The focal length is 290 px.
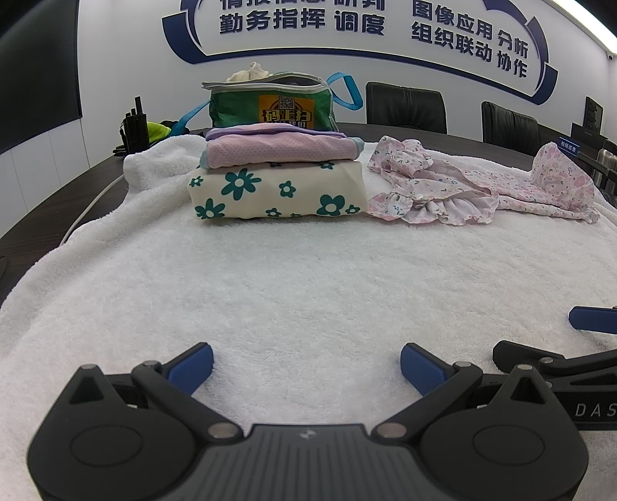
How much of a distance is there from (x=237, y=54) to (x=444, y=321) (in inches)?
103.08

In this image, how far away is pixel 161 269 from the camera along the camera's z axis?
205mm

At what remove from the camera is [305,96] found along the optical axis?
1.649 ft

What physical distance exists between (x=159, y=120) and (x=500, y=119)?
2.699 meters

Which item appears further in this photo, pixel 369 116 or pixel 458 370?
pixel 369 116

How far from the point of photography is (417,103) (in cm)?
133.5

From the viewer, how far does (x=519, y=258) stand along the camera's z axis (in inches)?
8.78

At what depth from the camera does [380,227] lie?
0.848 ft

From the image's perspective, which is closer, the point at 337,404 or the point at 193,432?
the point at 193,432

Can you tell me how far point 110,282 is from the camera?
19.2cm

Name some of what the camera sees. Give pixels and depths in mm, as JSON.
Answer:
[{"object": "white towel", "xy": [308, 278], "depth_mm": 198}]

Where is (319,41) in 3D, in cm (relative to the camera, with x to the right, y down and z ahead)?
(11.0, -198.9, 178.4)

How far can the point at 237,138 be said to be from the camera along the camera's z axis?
22.2 centimetres

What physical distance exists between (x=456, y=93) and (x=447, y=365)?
2.954m

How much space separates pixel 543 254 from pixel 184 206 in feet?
1.332

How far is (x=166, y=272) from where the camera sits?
7.96 inches

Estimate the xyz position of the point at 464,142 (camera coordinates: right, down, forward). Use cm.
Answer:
(53.4, -45.7, 77.3)

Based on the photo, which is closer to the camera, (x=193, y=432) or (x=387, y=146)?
(x=193, y=432)
